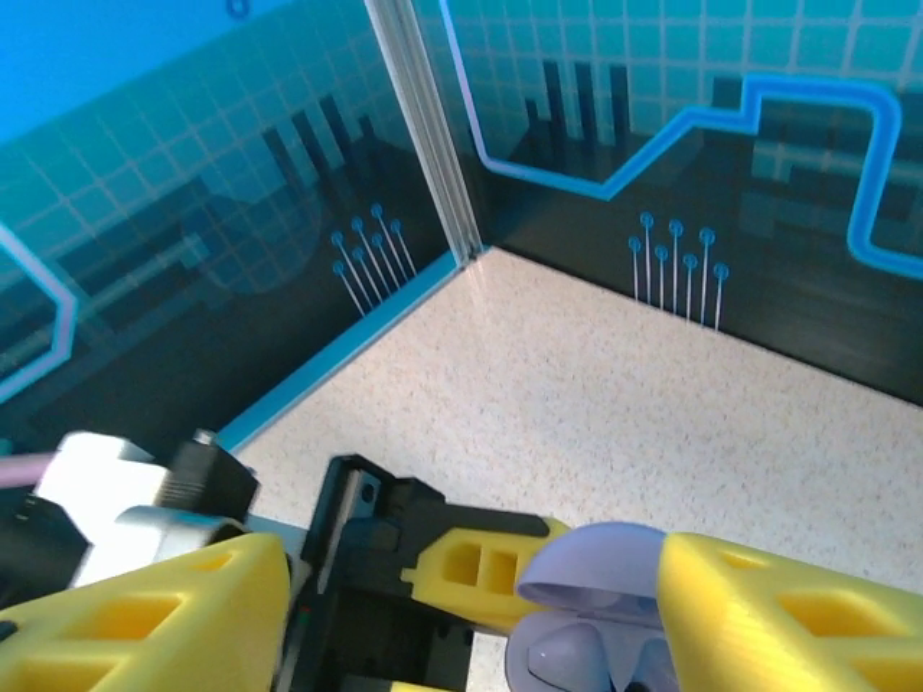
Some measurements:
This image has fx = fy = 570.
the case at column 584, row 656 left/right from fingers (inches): 1.0 to the right
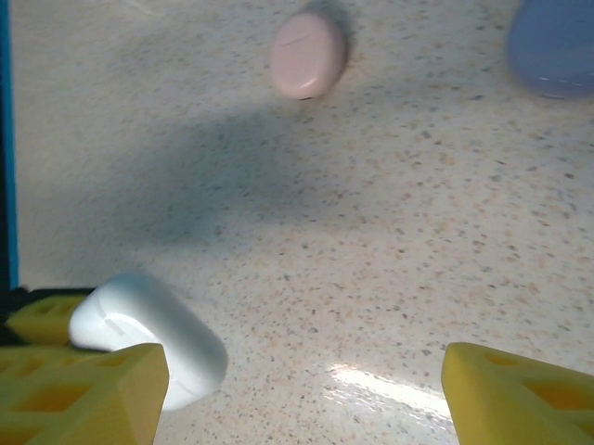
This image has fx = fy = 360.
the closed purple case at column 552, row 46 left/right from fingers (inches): 3.7 to the right
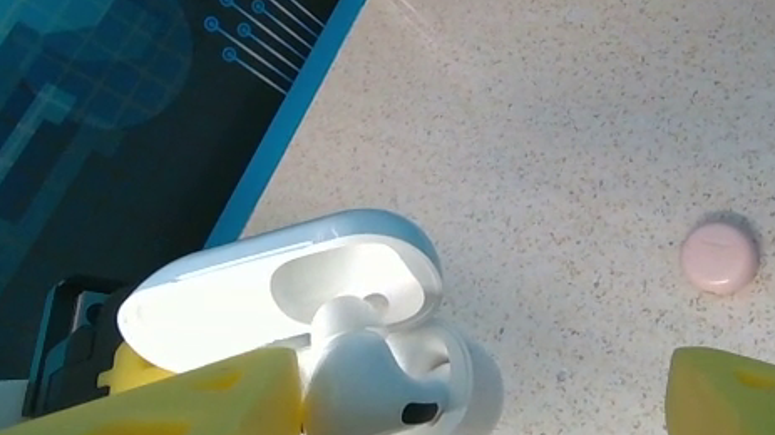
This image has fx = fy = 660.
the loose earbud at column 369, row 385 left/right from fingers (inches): 0.7 to the left
